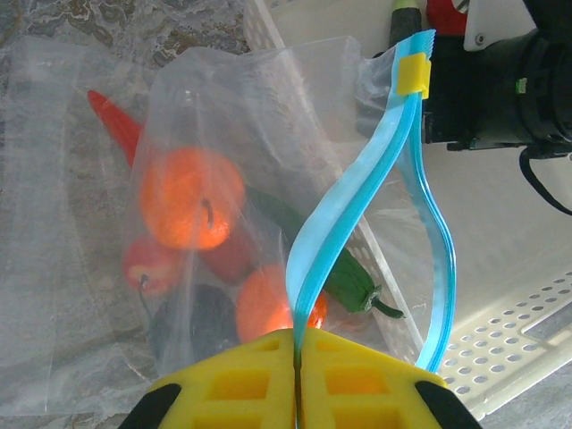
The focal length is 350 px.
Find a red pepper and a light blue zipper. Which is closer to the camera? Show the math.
Red pepper: pixel (116, 125), depth ~ 27.1 cm
Light blue zipper: pixel (357, 206), depth ~ 8.3 cm
Depths: 8.3 < 27.1
Answer: light blue zipper
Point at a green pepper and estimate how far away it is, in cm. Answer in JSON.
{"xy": [344, 278], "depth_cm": 21.3}
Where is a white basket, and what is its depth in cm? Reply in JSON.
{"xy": [500, 331], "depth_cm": 27.5}
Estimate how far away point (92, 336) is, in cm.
25.3
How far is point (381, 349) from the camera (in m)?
0.292
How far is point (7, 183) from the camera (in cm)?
25.3
